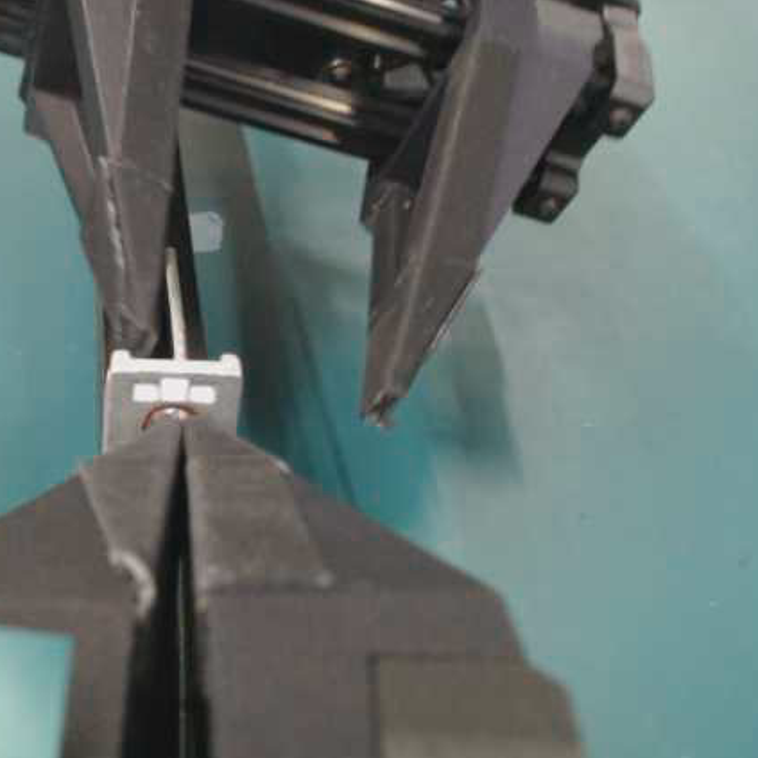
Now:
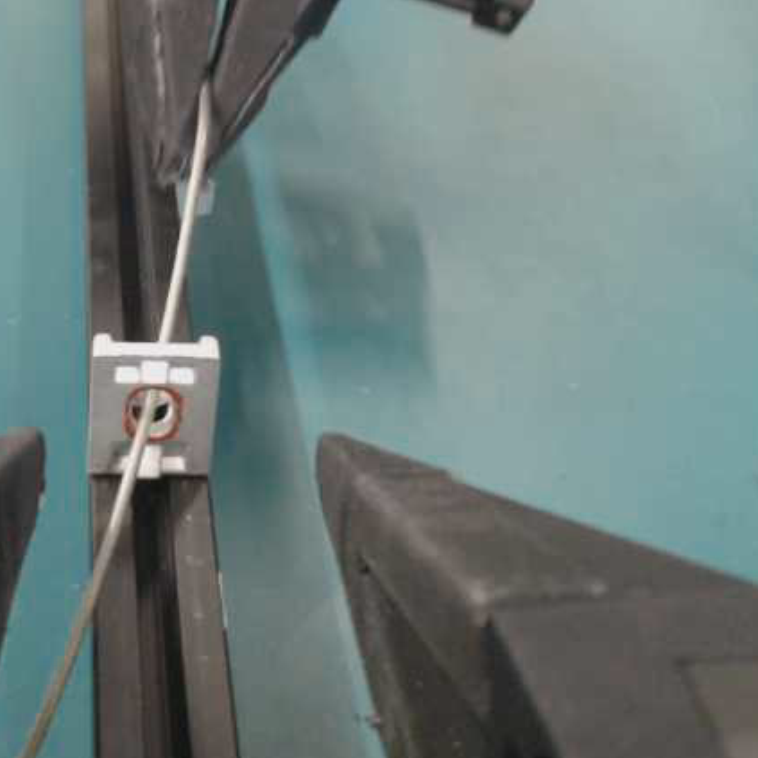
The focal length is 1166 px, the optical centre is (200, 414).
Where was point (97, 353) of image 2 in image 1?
[115, 371]
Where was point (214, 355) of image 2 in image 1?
[235, 373]
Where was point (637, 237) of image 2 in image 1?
[643, 263]
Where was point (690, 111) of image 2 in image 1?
[691, 139]
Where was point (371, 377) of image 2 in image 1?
hidden
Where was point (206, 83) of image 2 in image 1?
moved
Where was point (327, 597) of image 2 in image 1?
hidden
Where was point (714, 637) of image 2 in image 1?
on the gripper
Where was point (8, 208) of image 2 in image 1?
[7, 229]
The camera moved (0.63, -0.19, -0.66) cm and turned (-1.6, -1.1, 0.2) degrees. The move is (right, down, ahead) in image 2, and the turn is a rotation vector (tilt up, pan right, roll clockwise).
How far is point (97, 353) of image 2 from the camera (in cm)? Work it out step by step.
Same point in image 1: (115, 371)
Lens distortion: small
Corrected for the turn = (115, 371) rotated by (1.6, 1.1, -0.2) degrees = (137, 339)
Disparity in x = 137 − 97 = 40 px
Pixels from centre = 137 − 200 = -63 px
Depth = (focal length × move right − pixels from centre × move ahead) ÷ disparity = (1166 × 0.63 − (-63) × (-0.66)) ÷ 40 = (734.58 − 41.58) ÷ 40 = 693 ÷ 40 = 17.3 cm
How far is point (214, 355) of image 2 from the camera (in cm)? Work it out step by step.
Same point in image 1: (235, 373)
Lens distortion: small
Corrected for the turn = (235, 373) rotated by (1.6, 1.1, -0.2) degrees = (257, 340)
Disparity in x = 257 − 214 = 43 px
Pixels from centre = 257 − 200 = 57 px
Depth = (focal length × move right − pixels from centre × move ahead) ÷ disparity = (1166 × 0.63 − 57 × (-0.66)) ÷ 43 = (734.58 − (-37.62)) ÷ 43 = 772.2 ÷ 43 = 18.0 cm
